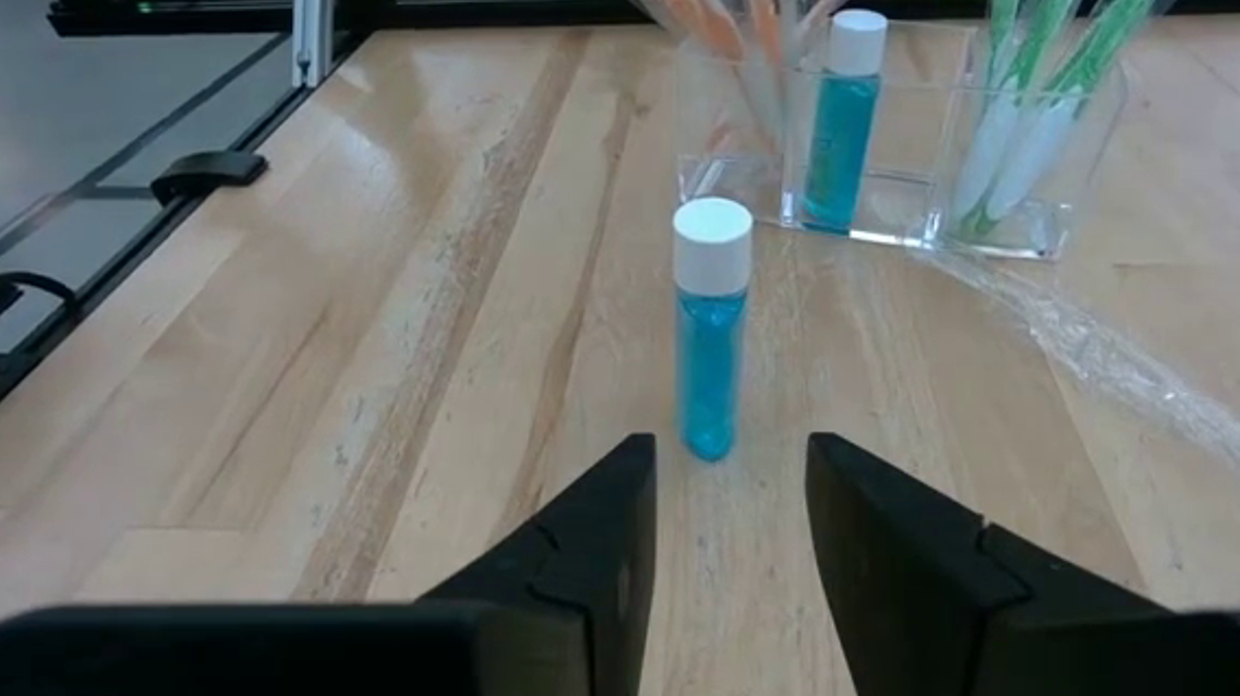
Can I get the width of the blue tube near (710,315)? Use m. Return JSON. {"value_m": 0.018}
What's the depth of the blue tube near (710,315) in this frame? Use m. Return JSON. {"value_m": 0.201}
